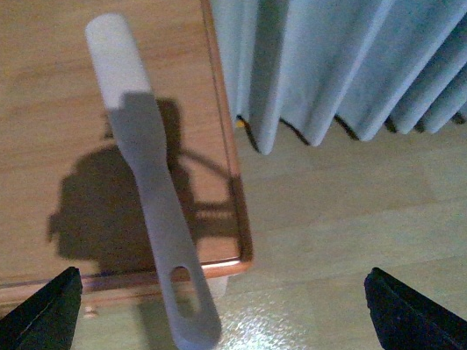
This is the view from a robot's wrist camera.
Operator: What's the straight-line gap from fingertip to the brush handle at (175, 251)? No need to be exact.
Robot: About 10 centimetres
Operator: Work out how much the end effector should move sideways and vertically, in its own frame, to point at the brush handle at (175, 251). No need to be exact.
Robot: Left: 2 centimetres, then down: 5 centimetres
